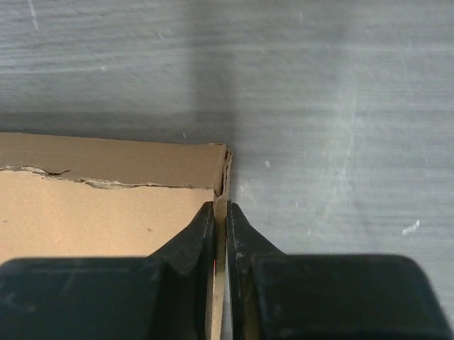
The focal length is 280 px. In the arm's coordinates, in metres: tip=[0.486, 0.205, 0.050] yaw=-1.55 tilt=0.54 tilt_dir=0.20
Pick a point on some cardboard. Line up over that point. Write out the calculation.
Cardboard: pixel (79, 196)
Going straight down, the gripper lands at: (225, 183)
Error right in the image ≈ -0.097 m
Error up in the image ≈ -0.010 m
Image right, in the arm's axes = (cos(yaw), sin(yaw)) = (cos(-1.55), sin(-1.55)) = (0.021, -1.000)
Image up, in the arm's axes = (-sin(yaw), cos(yaw)) = (1.000, 0.021)
Move = error right · image right + error up · image up = -0.097 · (0.021, -1.000) + (-0.010) · (1.000, 0.021) = (-0.012, 0.097) m
Target = tip + move = (0.486, 0.205) + (-0.012, 0.097) = (0.474, 0.302) m
Distance to move = √((-0.012)² + 0.097²) = 0.098 m
Lined up to begin with (within 0.02 m)? 0.098 ≥ 0.02, so no
